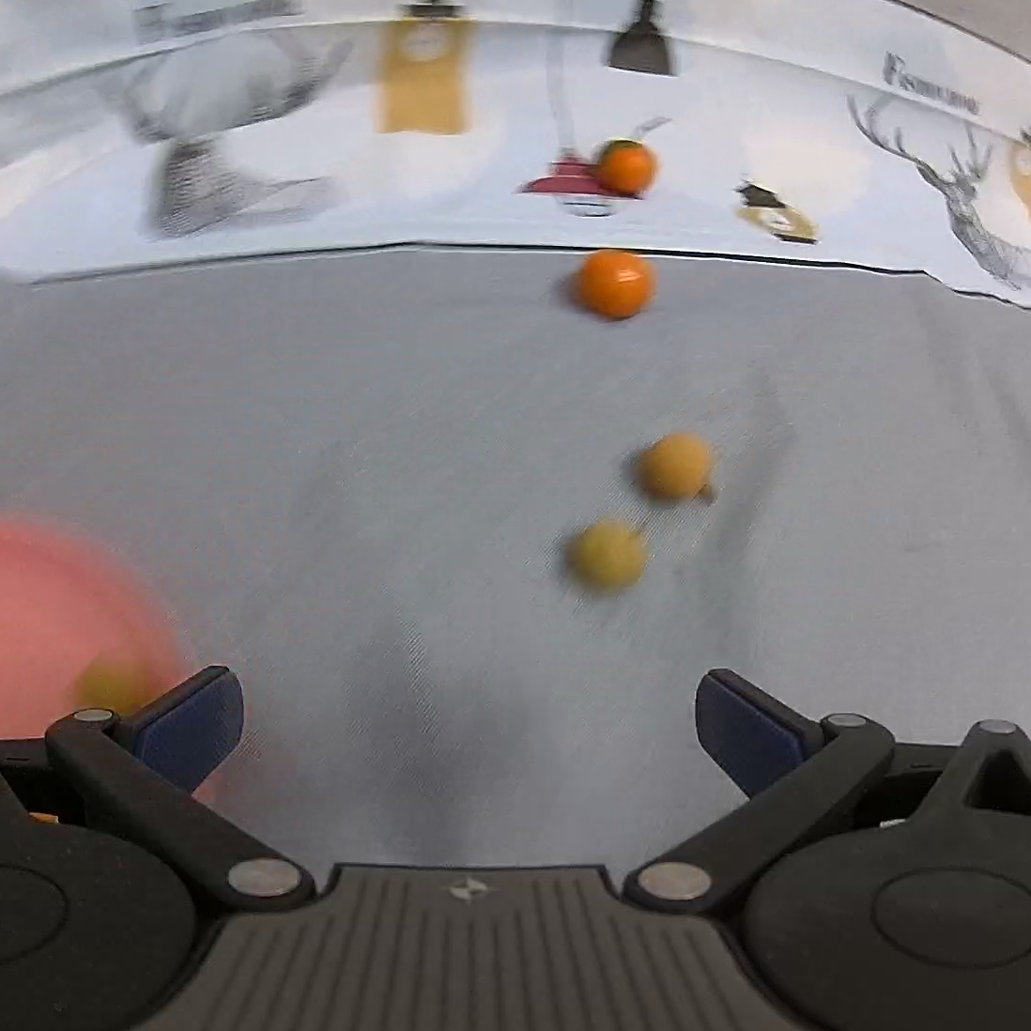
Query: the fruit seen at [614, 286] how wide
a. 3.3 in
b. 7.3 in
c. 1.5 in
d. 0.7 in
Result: c
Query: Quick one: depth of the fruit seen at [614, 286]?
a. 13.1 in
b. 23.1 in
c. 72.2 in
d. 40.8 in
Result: a
